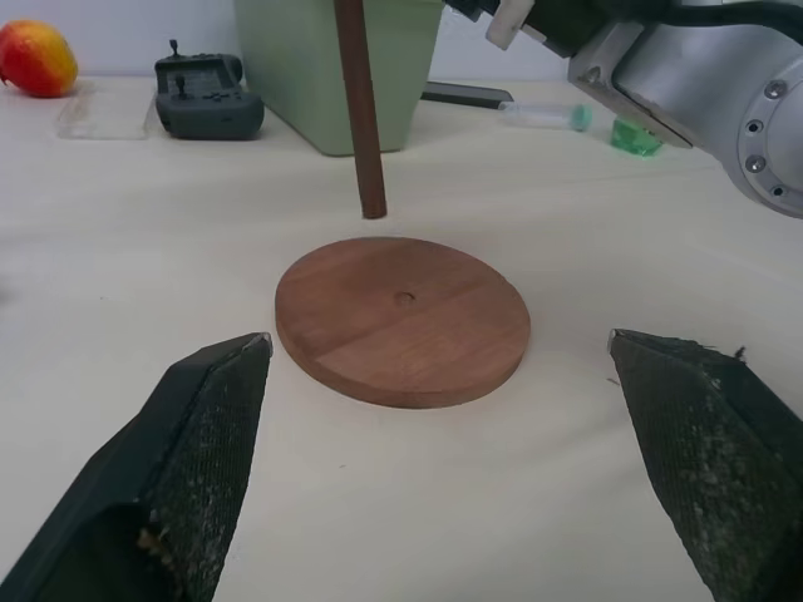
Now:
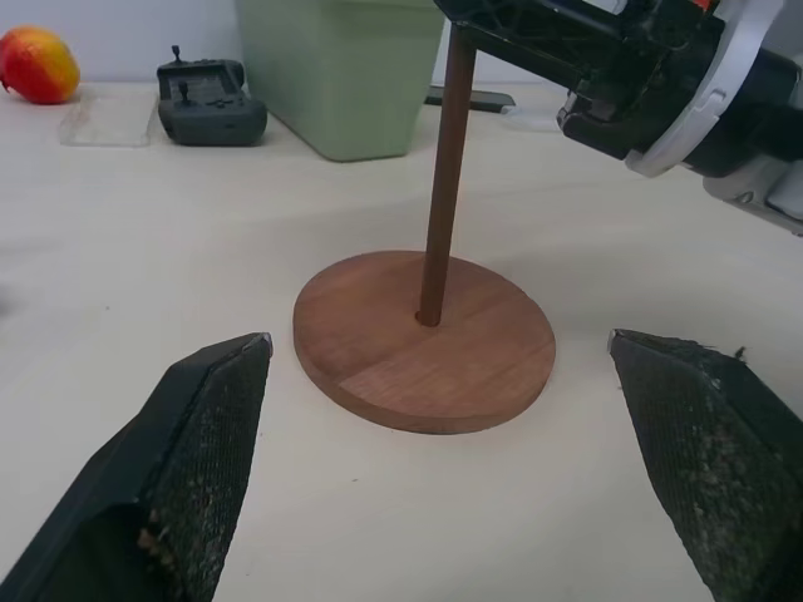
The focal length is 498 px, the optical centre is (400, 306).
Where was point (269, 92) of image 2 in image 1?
[264, 86]
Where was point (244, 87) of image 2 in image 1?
[241, 81]
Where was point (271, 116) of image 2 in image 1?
[269, 110]
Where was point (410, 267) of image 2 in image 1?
[392, 252]
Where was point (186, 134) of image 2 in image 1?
[182, 128]
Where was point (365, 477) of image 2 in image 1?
[337, 446]
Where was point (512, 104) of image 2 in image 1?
[510, 100]
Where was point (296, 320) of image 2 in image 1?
[278, 300]
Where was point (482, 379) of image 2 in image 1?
[457, 357]
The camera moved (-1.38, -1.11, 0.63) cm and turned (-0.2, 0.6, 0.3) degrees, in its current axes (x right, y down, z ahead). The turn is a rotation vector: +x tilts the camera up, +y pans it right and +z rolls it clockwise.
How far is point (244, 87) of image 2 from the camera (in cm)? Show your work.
Match in image 1: (241, 81)
Lens distortion: small
With the camera's turn undone = (241, 81) rotated by (0.2, -0.6, -0.3) degrees = (234, 79)
Shift in x = 234 − 244 = -10 px
Pixels from centre = 234 − 400 = -166 px
Depth = (focal length × move right − pixels from centre × move ahead) / shift = (498 × (-1.38) − (-166) × 0.63) / (-10) = (-687.24 − (-104.58)) / (-10) = -582.66 / (-10) = 58.3 cm
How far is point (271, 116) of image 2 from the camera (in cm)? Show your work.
Match in image 1: (269, 110)
Lens distortion: small
With the camera's turn undone = (269, 110) rotated by (0.2, -0.6, -0.3) degrees = (262, 108)
Shift in x = 262 − 271 = -9 px, too small to triangulate
Depth by eye ≈ 54.6 cm
